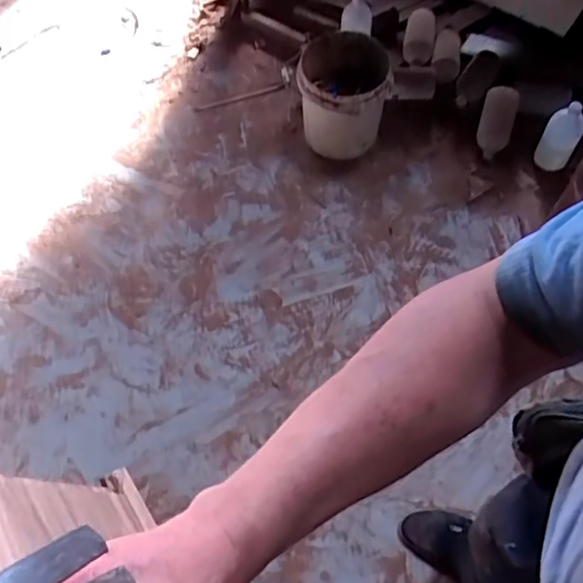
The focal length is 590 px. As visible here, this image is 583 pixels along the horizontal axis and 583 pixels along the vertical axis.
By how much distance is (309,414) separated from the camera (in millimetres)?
337

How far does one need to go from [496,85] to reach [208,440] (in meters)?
1.25

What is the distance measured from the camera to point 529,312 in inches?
13.05

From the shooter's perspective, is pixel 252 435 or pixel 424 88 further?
pixel 424 88

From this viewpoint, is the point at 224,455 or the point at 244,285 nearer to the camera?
the point at 224,455

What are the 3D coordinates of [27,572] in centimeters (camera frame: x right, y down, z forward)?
(-7.9, 8.4, 17.6)

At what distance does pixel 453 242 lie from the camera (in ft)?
5.14

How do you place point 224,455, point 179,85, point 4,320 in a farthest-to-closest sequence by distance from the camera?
point 179,85 → point 4,320 → point 224,455

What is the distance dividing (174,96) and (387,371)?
1609 mm

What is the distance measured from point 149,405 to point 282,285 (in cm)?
44.2

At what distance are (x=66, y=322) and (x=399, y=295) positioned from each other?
2.714 feet

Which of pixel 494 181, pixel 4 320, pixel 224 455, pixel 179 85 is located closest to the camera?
pixel 224 455

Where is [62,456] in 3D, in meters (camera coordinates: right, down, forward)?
(-0.511, 0.367, 1.307)

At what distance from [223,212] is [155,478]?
70.9 cm

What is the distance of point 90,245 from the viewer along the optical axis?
1544 millimetres

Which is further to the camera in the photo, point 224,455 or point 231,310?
point 231,310

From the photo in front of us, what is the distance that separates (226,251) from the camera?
61.44 inches

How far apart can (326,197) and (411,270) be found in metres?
0.32

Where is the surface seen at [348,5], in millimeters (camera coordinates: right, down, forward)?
(174, -868, 1779)

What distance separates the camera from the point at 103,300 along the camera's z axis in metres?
1.48

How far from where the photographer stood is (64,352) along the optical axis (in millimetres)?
1414

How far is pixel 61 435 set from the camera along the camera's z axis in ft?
4.34

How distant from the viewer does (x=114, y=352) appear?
4.670 feet
